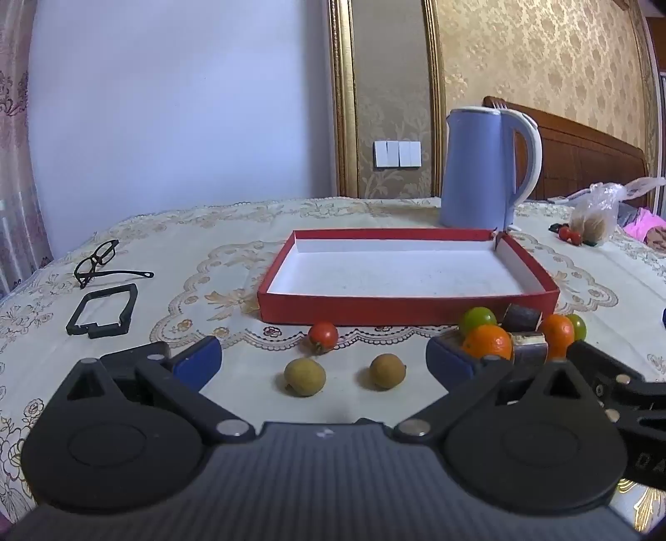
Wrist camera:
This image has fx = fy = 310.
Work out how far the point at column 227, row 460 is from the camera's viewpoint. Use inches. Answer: 1.9
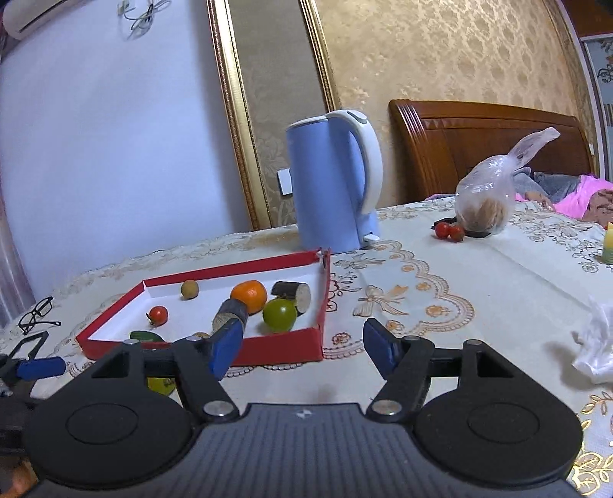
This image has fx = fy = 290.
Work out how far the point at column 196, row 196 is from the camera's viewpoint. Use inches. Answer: 40.9
